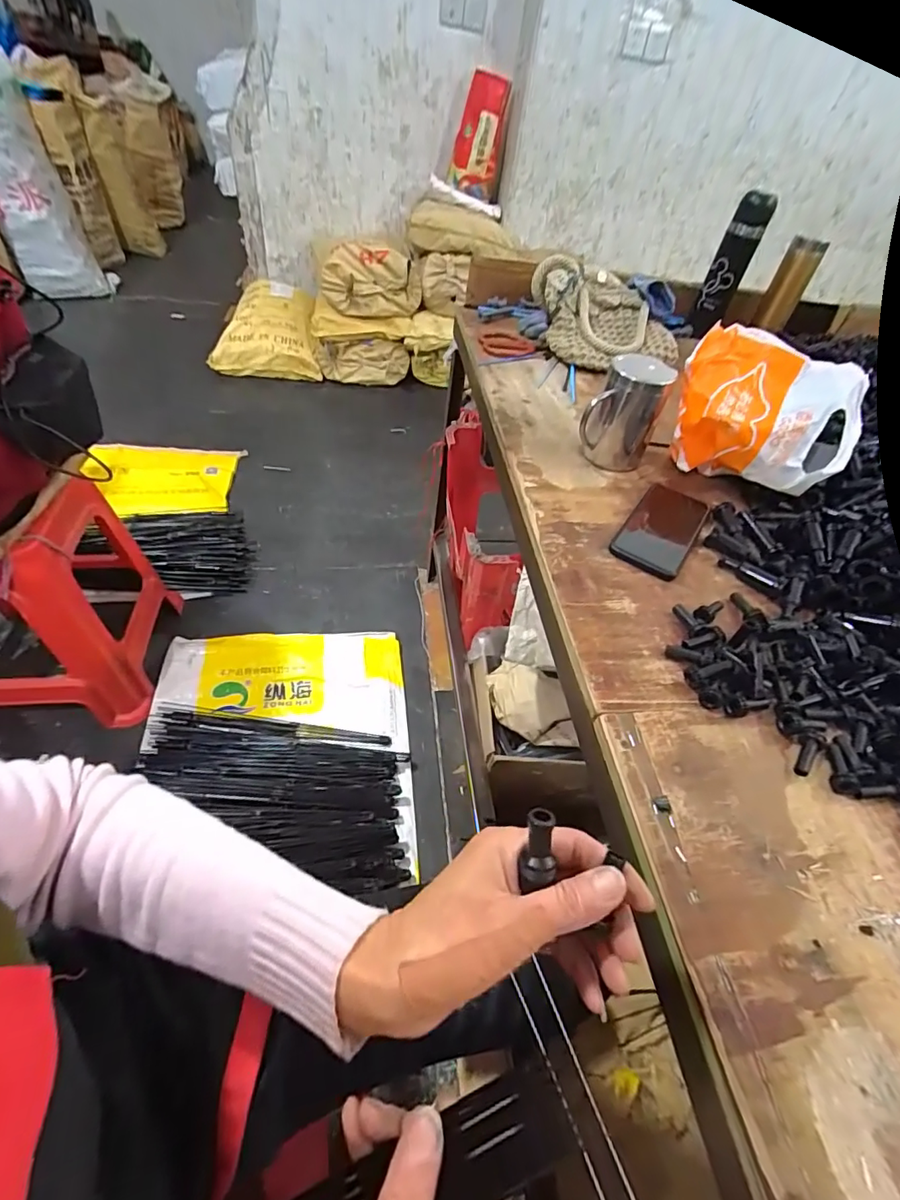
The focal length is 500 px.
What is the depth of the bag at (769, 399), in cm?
60.2
